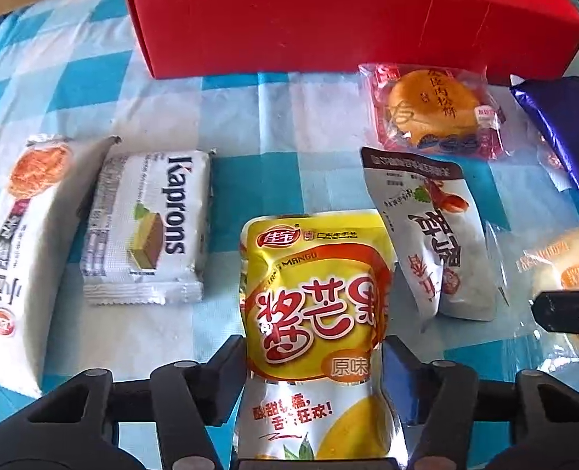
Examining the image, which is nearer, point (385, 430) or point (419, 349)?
point (385, 430)

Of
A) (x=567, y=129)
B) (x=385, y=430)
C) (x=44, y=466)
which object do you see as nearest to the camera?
(x=44, y=466)

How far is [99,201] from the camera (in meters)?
0.18

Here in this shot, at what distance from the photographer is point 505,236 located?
19.5 centimetres

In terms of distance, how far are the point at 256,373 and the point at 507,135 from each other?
8.03 inches

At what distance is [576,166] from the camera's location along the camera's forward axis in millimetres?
186

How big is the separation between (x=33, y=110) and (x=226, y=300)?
19.9cm

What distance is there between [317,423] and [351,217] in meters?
0.08

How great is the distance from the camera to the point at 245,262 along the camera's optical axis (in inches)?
6.12

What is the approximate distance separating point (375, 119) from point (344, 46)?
53 millimetres

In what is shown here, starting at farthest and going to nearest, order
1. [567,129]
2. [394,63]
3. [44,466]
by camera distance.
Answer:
1. [394,63]
2. [567,129]
3. [44,466]

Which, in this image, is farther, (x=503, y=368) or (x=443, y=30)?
(x=443, y=30)

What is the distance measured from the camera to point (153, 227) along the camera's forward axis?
0.577 feet

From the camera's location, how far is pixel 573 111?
0.20 m

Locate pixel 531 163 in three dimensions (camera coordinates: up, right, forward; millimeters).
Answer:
(45, 146, 216)

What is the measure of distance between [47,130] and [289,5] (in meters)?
0.17

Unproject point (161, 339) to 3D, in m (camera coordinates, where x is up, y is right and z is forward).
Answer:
(-0.045, -0.057, 0.170)

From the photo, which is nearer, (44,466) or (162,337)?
(44,466)

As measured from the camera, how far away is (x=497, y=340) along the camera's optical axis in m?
0.17

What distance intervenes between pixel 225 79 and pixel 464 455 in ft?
0.79

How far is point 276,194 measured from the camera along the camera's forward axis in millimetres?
205

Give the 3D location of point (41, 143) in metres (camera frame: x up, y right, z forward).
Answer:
(0.052, -0.140, 0.197)

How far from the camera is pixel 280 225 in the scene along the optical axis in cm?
15.9
